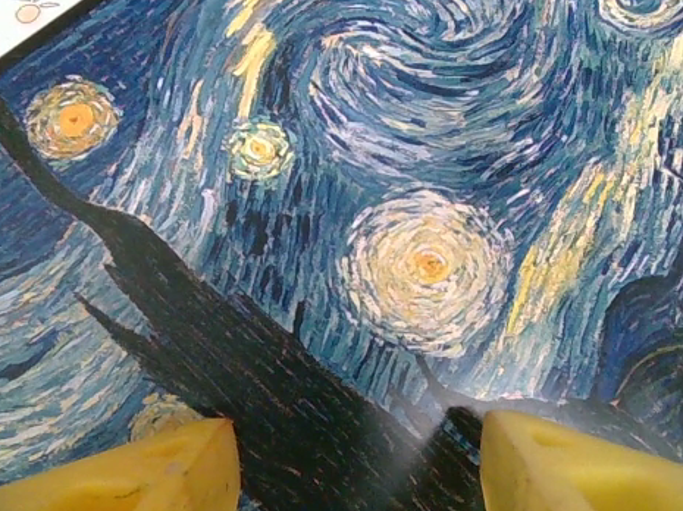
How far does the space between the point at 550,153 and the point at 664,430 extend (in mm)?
55

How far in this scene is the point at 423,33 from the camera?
0.12m

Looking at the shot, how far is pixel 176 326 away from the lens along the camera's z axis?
0.331 ft

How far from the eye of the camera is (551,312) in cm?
10.5

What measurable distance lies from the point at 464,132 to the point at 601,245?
34 mm

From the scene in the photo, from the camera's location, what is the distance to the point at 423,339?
0.337 feet

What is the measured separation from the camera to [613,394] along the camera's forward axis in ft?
0.34

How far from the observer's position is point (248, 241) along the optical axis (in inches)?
4.14

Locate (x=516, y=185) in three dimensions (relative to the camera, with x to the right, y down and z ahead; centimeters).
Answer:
(3.4, -1.4, 11.1)

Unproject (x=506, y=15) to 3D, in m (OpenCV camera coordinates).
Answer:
(0.035, -0.052, 0.120)

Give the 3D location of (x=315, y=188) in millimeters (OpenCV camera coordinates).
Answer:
(-5, -13, 108)

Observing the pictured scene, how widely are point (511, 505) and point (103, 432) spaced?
0.214ft

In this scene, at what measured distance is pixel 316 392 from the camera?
9.9 centimetres

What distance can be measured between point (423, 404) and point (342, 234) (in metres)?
0.03

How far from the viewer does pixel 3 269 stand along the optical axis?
102 millimetres

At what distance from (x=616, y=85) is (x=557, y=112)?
0.01 m

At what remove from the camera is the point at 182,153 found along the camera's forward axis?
0.11 meters
